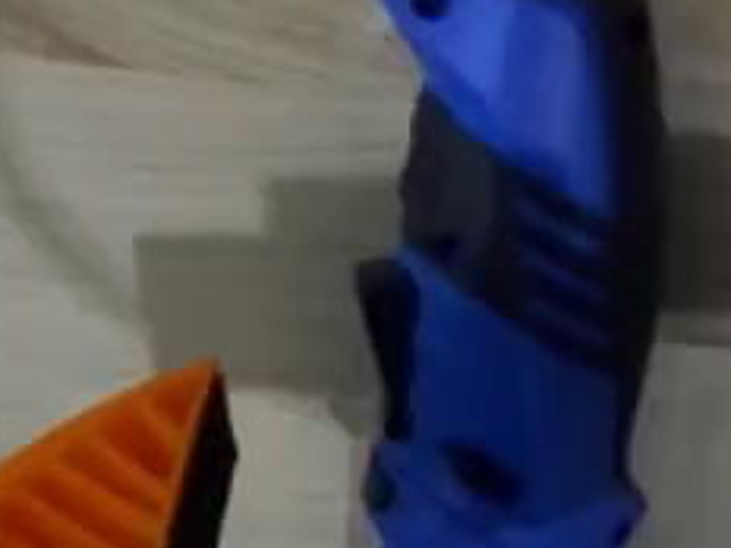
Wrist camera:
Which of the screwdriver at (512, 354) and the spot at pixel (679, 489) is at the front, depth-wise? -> The screwdriver at (512, 354).
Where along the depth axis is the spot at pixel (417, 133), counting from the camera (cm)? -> 19.9 centimetres.
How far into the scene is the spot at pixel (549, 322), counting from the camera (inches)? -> 7.8 inches.
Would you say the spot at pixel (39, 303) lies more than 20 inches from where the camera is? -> No.
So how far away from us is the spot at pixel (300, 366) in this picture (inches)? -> 9.7 inches.
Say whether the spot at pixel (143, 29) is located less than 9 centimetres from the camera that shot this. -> No.
